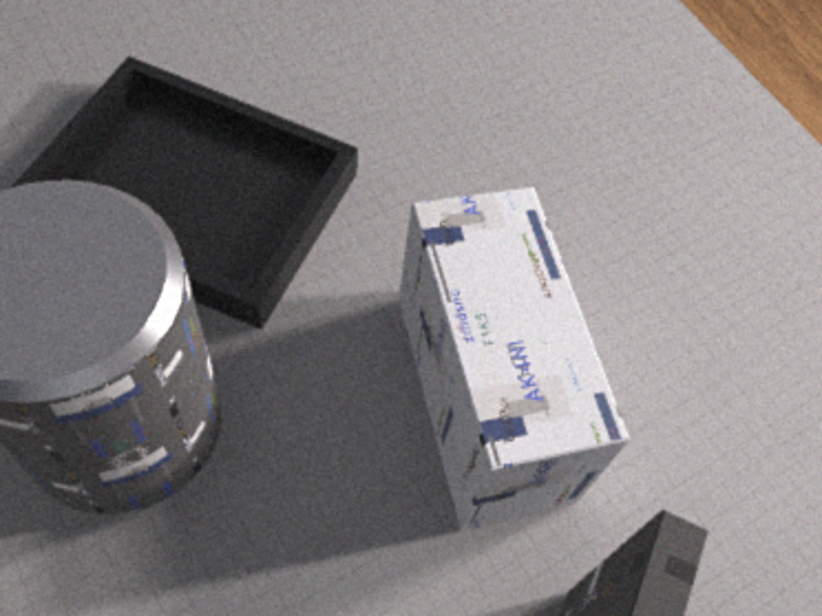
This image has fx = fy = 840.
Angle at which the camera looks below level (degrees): 59 degrees
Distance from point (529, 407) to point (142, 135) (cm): 24 cm
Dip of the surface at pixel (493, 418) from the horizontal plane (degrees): 0 degrees
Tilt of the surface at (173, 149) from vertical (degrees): 90 degrees
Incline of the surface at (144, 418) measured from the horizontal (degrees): 90 degrees
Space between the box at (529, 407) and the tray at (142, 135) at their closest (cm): 5 cm
